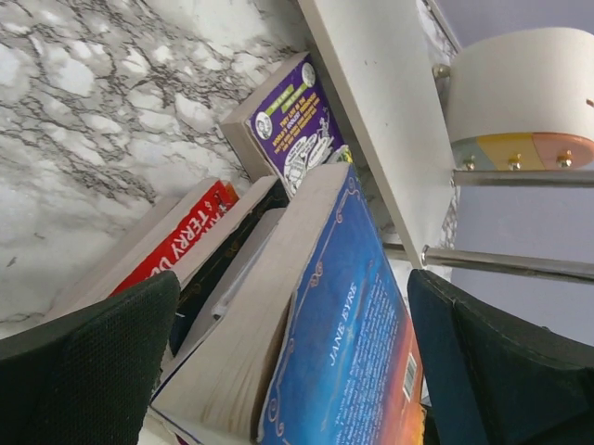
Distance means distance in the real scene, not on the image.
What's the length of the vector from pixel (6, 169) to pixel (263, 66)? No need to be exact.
23 centimetres

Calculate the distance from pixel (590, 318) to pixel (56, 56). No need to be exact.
92 centimetres

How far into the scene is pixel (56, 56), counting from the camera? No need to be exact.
25 centimetres

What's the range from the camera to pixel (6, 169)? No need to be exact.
23 centimetres

